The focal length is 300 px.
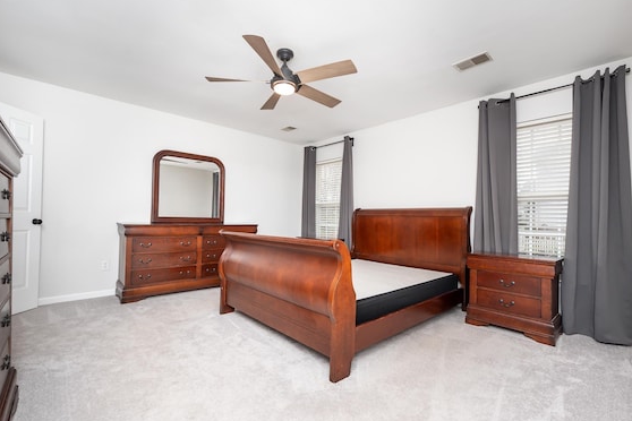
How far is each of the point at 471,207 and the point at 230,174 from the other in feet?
12.2

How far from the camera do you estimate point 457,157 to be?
154 inches

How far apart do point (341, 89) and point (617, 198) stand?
2.83 m

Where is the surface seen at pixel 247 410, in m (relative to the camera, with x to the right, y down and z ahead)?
(-0.38, 1.10, 1.65)

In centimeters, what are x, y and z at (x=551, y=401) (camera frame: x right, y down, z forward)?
(138, 113, 177)

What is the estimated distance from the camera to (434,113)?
4150 mm

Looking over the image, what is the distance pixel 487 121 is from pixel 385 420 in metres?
3.30

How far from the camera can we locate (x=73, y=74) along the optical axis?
129 inches

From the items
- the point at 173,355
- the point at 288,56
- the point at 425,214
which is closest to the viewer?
the point at 173,355

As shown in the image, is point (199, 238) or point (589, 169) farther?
point (199, 238)

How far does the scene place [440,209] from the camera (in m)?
3.78

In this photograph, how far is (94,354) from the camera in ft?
7.38

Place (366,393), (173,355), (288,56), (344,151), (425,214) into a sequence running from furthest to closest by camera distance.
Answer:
(344,151)
(425,214)
(288,56)
(173,355)
(366,393)

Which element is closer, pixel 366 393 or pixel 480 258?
pixel 366 393

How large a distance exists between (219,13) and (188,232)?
279 centimetres

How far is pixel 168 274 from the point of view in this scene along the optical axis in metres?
3.97

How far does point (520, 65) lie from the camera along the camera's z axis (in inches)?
115

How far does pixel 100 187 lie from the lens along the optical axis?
3927 mm

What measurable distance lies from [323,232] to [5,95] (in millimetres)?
4694

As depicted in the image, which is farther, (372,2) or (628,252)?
(628,252)

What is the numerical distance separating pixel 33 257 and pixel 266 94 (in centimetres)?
321

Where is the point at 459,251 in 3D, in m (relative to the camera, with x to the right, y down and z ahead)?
(1.65, 0.48, 3.50)

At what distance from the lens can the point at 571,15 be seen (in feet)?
7.27
